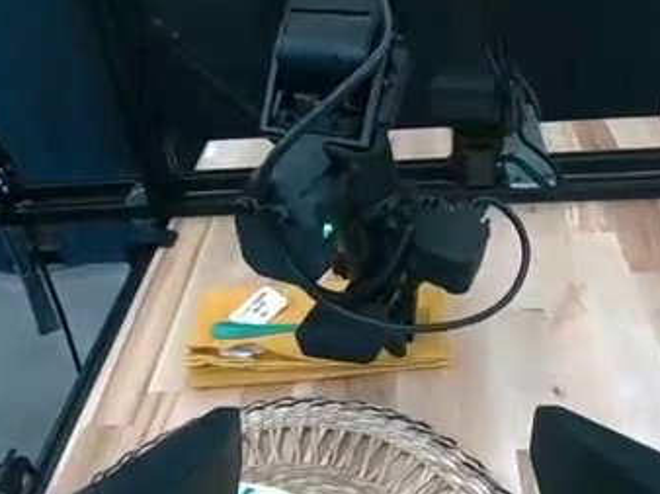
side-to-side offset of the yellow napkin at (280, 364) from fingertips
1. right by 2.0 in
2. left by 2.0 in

2

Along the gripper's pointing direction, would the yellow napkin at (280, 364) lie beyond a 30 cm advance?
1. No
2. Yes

2

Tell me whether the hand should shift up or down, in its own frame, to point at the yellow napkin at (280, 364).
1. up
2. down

2

